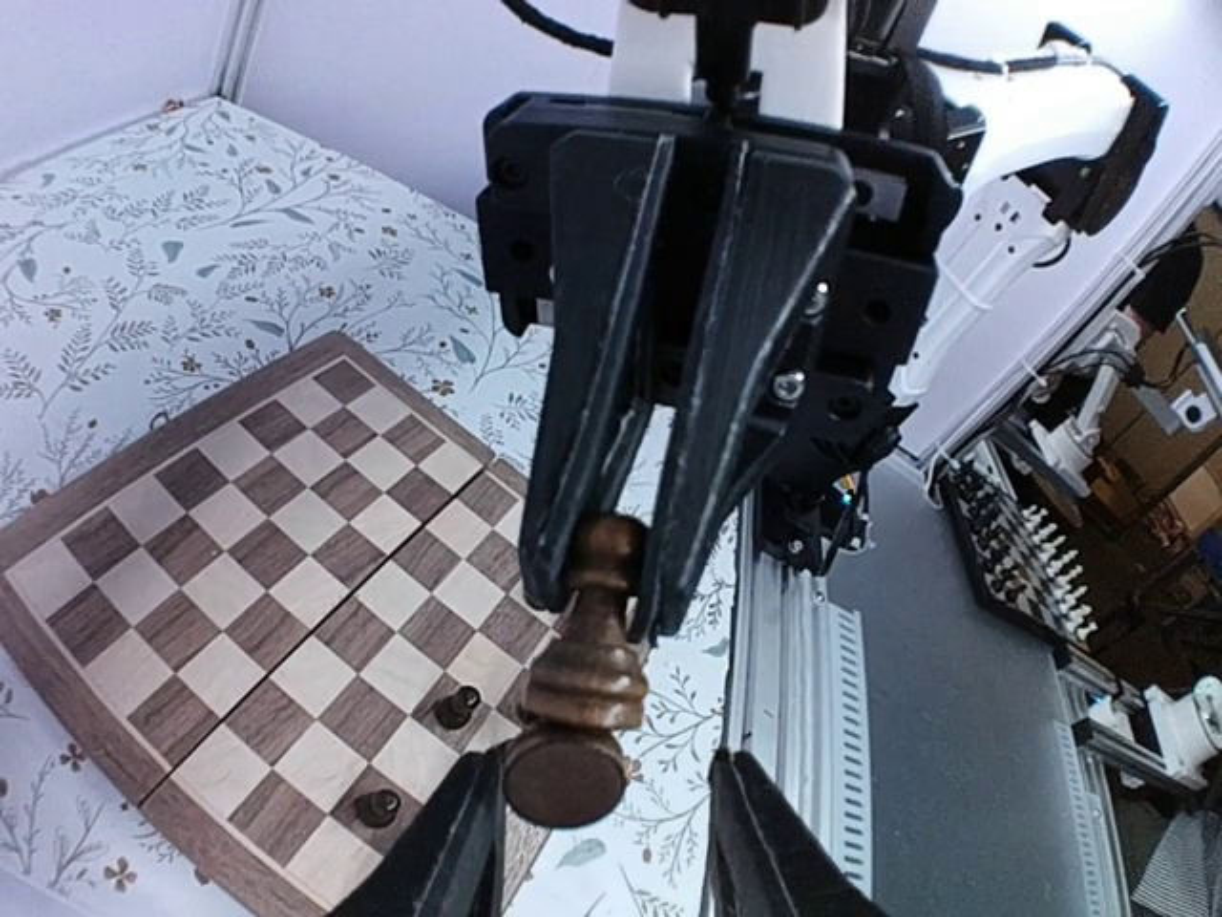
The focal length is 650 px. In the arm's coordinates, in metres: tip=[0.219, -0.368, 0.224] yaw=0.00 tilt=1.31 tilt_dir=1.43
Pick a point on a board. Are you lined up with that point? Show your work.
Board: pixel (256, 600)
Where the gripper would land if lowered vertically: (373, 900)
Gap right in the image: about -0.084 m
Gap up in the image: about 0.116 m
Image right, in the arm's axes = (cos(yaw), sin(yaw)) = (cos(0.00), sin(0.00)) = (1.000, 0.000)
Image up, in the arm's axes = (-sin(yaw), cos(yaw)) = (0.000, 1.000)
Move = gap right * image right + gap up * image up = -0.084 * (1.000, 0.000) + 0.116 * (0.000, 1.000) = (-0.084, 0.116) m
Goal = tip + move = (0.219, -0.368) + (-0.084, 0.116) = (0.135, -0.252) m
Length of the move = sqrt((-0.084)^2 + 0.116^2) = 0.143 m
Lined up (within 0.02 m)? 0.143 >= 0.02, so no
